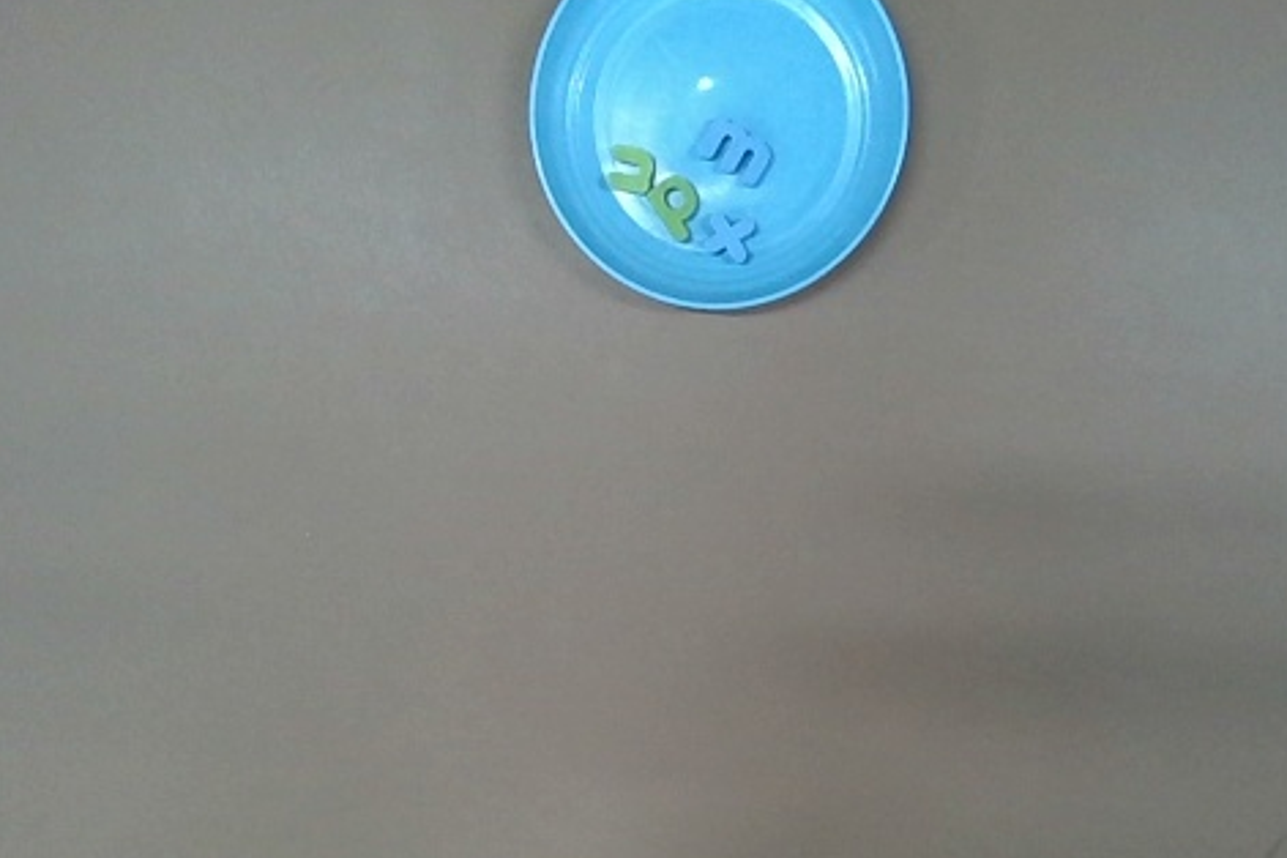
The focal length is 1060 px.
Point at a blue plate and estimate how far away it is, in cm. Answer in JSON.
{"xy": [788, 28], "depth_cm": 55.9}
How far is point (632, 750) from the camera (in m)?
0.645
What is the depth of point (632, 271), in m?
0.574
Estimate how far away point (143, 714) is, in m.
0.650
